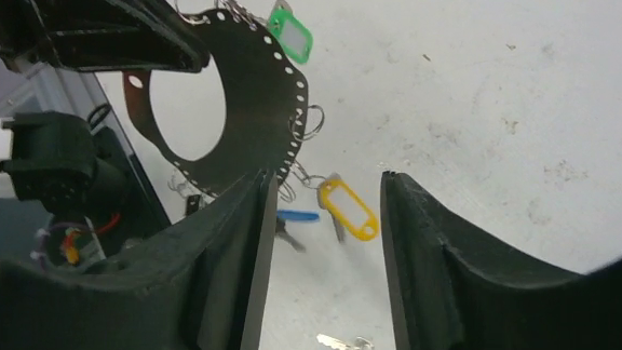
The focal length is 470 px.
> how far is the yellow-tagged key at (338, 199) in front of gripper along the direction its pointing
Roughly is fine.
0.17m
